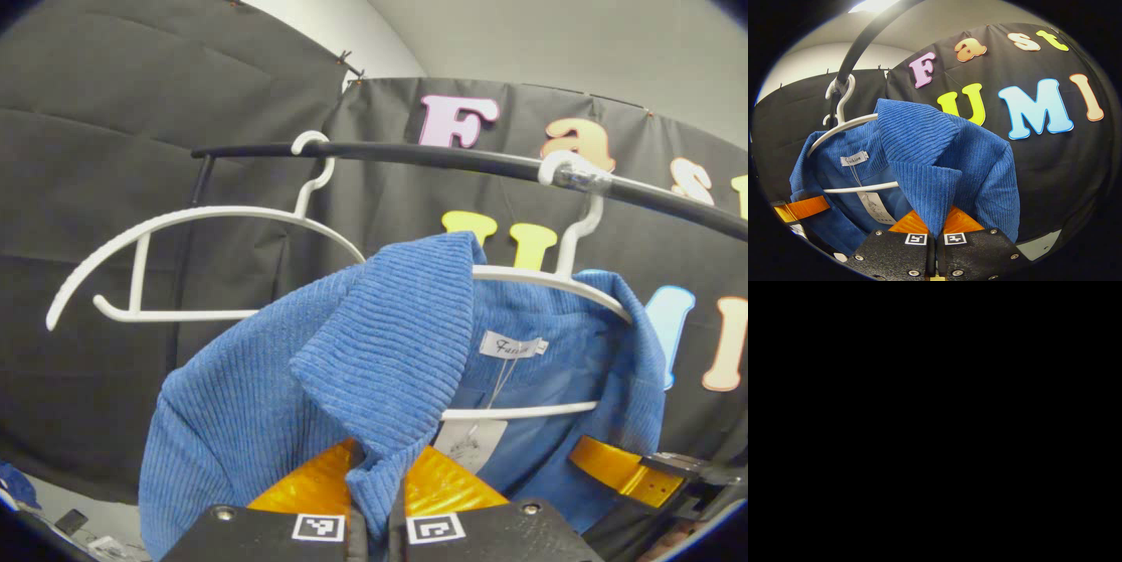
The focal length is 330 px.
depth diff the black rail located at column 428, row 157 - the blue corduroy jacket located at column 287, row 385 - 8.9 cm
the surface at column 260, row 88 farther than the surface at column 300, row 393 by - 73.8 cm
the surface at column 406, row 106 depth (from camera) - 104.9 cm
farther of the surface at column 237, row 363 and the surface at column 372, row 110 - the surface at column 372, row 110
